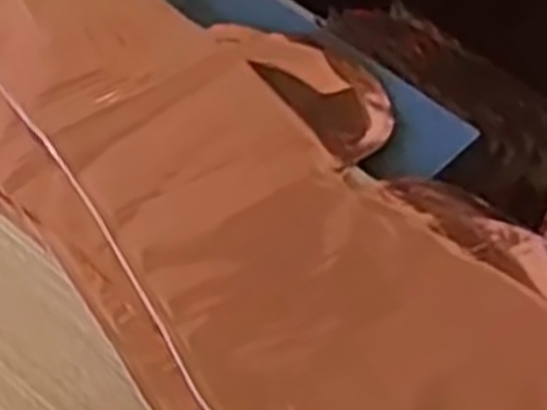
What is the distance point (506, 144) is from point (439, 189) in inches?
12.70

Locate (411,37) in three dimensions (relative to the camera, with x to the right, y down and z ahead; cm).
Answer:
(12.0, -14.8, 92.2)

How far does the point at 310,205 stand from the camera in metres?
0.54

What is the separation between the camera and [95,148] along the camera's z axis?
21.31 inches

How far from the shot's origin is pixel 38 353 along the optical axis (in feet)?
1.55

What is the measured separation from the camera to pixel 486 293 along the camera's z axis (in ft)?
1.70

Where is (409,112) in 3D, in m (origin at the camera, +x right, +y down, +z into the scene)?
(0.077, -0.054, 0.609)

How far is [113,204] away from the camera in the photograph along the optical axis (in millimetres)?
522

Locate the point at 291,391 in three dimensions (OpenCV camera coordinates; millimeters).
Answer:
(7, 83, 471)

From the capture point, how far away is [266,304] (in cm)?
49.6

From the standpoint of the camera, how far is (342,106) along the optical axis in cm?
59.3

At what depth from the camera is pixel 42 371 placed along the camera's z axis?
0.47m

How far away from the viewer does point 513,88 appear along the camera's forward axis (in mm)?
890

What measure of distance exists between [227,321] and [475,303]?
122mm
